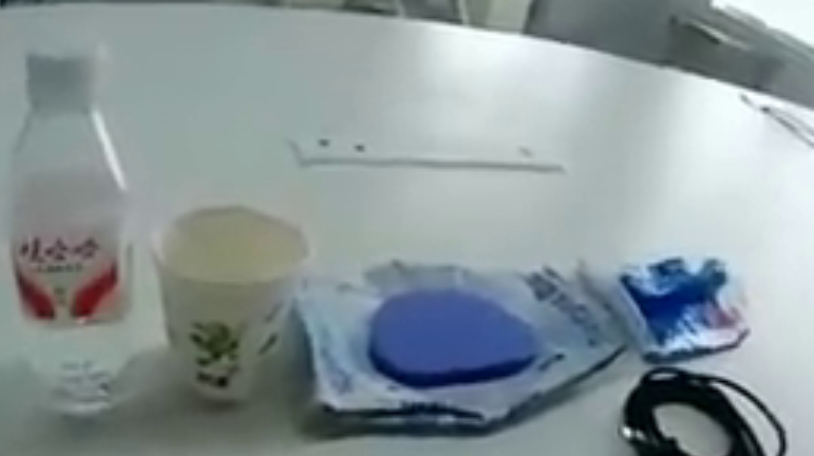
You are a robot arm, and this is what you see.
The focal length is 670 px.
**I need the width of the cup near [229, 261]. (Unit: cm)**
6.5 cm.

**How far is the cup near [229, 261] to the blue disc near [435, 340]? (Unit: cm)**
12.7 cm.

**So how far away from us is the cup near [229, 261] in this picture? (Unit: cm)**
33.2 cm.

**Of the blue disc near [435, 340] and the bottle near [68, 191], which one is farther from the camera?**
The blue disc.

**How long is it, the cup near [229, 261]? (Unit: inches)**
3.7 in.

